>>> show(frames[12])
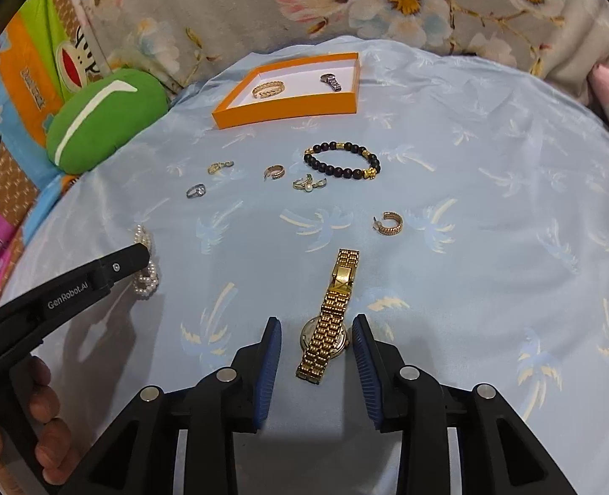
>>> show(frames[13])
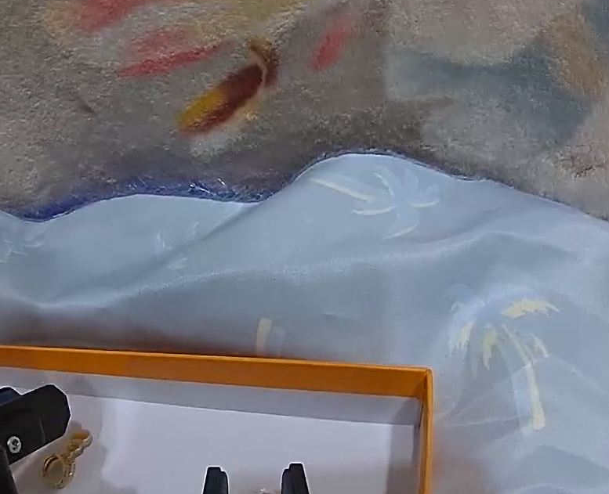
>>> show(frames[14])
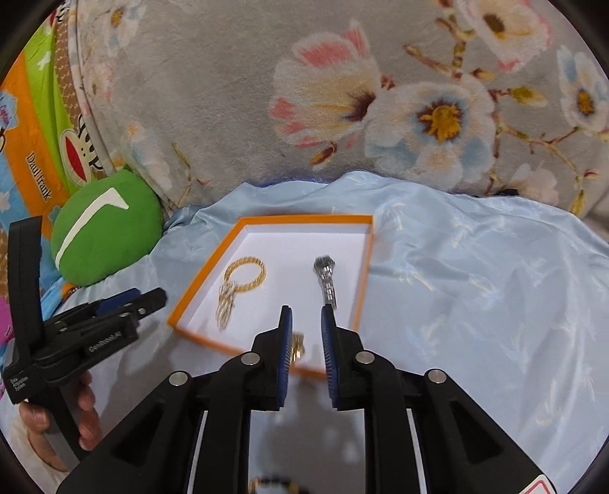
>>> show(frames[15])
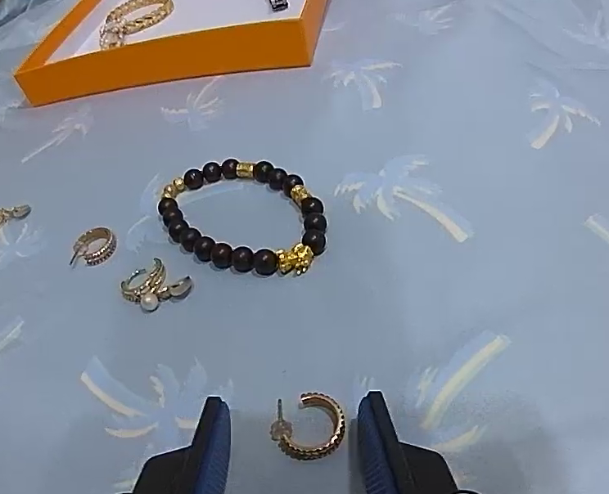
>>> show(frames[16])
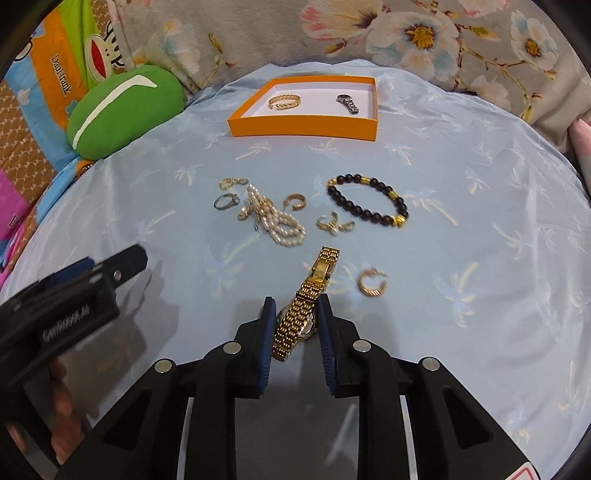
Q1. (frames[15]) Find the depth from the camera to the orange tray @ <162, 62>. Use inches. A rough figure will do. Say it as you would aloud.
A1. eleven inches

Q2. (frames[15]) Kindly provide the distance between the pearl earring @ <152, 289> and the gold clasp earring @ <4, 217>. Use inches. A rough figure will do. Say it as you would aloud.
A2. five inches

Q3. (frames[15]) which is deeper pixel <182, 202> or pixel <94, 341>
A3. pixel <182, 202>

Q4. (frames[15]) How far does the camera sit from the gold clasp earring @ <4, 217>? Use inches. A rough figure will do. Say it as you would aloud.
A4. nine inches

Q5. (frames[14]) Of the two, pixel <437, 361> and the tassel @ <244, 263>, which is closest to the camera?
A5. pixel <437, 361>

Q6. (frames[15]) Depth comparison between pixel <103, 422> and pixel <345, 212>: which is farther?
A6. pixel <345, 212>

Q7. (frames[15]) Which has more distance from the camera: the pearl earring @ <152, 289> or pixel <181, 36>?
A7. pixel <181, 36>

